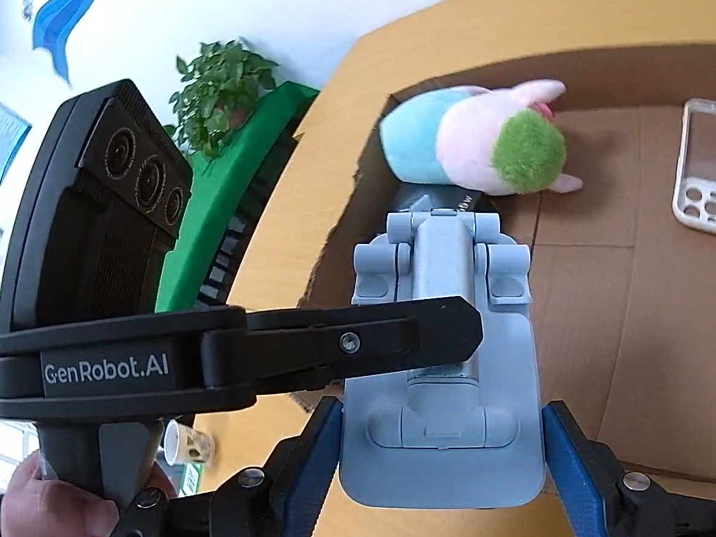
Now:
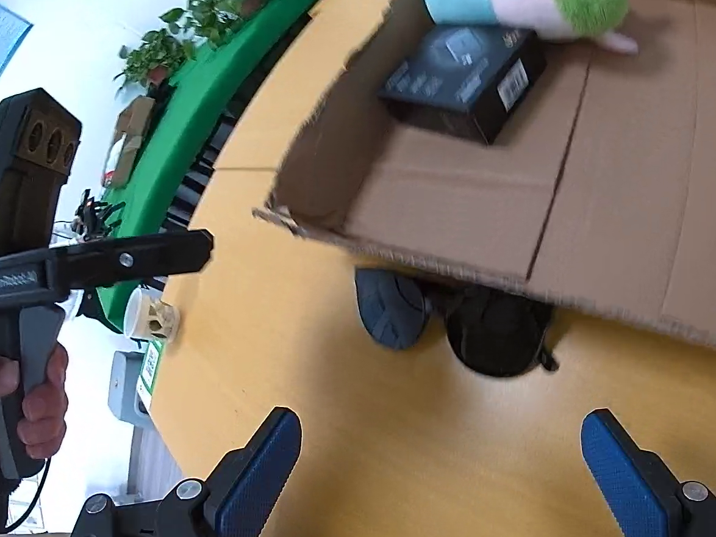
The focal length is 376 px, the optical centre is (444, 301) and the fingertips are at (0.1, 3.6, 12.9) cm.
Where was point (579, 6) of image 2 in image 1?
[516, 173]
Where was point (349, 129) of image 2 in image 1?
[340, 298]
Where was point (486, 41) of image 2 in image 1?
[444, 208]
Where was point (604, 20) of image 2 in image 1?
[541, 181]
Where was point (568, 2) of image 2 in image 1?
[506, 170]
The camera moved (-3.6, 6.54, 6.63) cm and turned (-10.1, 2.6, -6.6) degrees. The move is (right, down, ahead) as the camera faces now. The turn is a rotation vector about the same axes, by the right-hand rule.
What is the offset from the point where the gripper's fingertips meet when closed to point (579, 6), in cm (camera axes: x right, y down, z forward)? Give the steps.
Same point in image 1: (516, 173)
Lens distortion: too large to triangulate
Estimated depth ~ 18.8 cm
Right of the camera ~ 9.3 cm
Down from the camera ~ -20.5 cm
From the fingertips = (right, down, depth) - fingertips = (9.3, -20.5, 18.8) - (0.1, 3.6, 12.9) = (9.2, -24.1, 5.9) cm
Between the fingers? no
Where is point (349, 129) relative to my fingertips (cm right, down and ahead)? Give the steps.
Same point in image 1: (340, 298)
Lens distortion: too large to triangulate
Estimated depth ~ 28.4 cm
Right of the camera ~ -7.9 cm
Down from the camera ~ -14.4 cm
From the fingertips = (right, down, depth) - fingertips = (-7.9, -14.4, 28.4) - (0.1, 3.6, 12.9) = (-8.0, -18.0, 15.5) cm
Between the fingers? no
